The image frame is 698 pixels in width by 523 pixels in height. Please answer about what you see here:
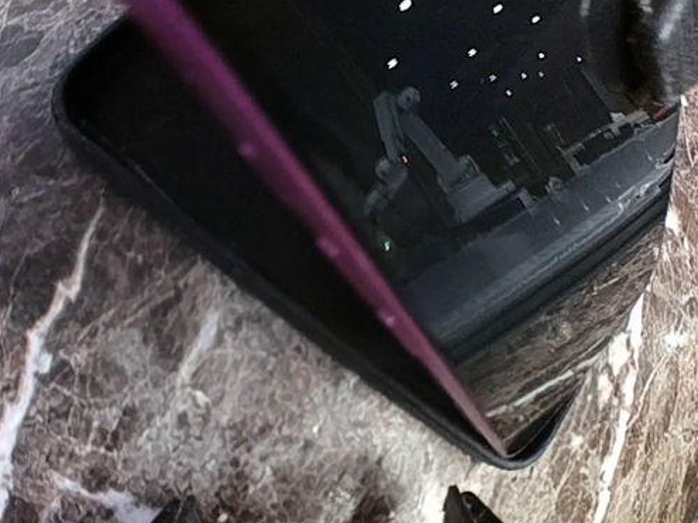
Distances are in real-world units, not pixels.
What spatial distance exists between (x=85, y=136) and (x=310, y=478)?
92mm

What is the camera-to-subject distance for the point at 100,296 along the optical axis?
0.095 metres

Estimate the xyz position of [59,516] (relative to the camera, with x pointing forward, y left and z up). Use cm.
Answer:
(8.3, 6.3, -5.7)

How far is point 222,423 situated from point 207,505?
19mm

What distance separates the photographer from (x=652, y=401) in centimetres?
14.6

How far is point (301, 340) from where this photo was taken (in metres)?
0.108

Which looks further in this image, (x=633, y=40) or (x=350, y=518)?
(x=350, y=518)

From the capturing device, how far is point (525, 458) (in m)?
0.111

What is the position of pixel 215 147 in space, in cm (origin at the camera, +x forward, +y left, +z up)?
(10.5, 3.0, 2.6)

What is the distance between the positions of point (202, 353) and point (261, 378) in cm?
1.4

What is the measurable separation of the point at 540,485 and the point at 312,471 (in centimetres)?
7.0

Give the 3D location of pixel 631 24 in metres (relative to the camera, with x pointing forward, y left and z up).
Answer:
(0.046, -0.034, 0.028)

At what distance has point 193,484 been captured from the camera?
0.095 meters

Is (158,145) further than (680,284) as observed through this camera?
No

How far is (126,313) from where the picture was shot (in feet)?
0.316

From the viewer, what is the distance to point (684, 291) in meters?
0.162

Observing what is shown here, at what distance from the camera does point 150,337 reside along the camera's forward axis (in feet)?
0.320

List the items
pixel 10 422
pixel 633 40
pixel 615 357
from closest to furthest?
pixel 633 40 → pixel 10 422 → pixel 615 357

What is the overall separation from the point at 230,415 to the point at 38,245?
57mm

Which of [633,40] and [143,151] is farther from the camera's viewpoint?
[143,151]

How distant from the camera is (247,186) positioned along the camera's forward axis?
0.346 ft

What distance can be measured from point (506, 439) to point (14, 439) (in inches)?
4.45

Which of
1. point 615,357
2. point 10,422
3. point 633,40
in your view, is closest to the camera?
point 633,40
